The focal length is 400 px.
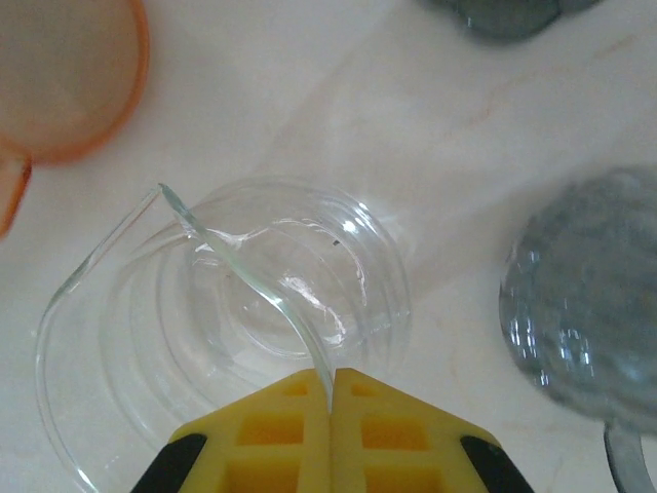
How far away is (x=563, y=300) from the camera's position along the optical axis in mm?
144

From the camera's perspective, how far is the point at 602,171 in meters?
0.180

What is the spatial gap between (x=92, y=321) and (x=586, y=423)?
0.250 meters

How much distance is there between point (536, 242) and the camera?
0.531 feet

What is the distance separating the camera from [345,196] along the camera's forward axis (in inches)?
7.23

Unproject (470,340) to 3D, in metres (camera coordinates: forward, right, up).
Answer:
(0.193, 0.069, -0.045)

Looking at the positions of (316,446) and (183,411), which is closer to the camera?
(316,446)

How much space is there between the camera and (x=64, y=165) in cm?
18.5

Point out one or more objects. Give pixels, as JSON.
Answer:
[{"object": "clear glass dripper", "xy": [287, 298]}]

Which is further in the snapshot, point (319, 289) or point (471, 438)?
point (319, 289)

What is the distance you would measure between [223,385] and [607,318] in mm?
162

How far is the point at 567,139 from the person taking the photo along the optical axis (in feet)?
0.585

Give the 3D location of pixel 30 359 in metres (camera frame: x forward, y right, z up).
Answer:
(0.199, -0.147, -0.056)

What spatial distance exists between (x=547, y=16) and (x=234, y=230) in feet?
0.527

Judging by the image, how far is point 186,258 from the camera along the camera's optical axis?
0.191 meters

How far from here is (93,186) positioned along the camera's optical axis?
186mm

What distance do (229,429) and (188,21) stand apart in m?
0.174
